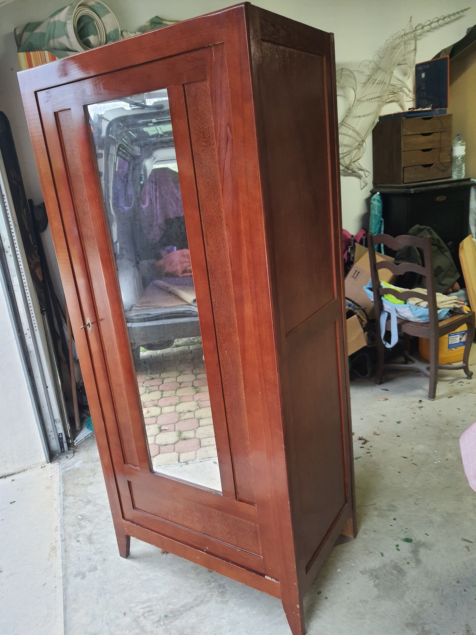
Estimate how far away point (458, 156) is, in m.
3.341
